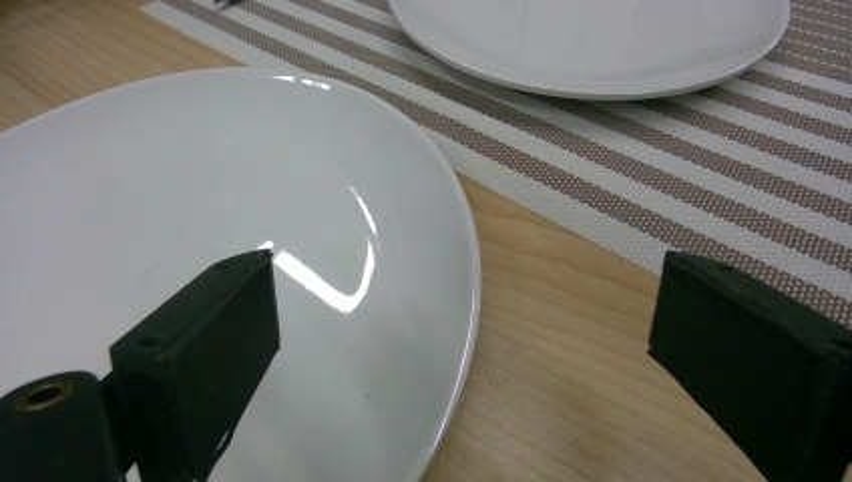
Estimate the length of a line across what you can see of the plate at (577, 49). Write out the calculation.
Actual size: about 15.0 cm
Edge pixels: (424, 50), (770, 50)
Size in pixels = 770 - 424 = 346 px
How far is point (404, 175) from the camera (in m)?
0.156
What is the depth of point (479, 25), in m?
0.235
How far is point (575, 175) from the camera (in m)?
0.176
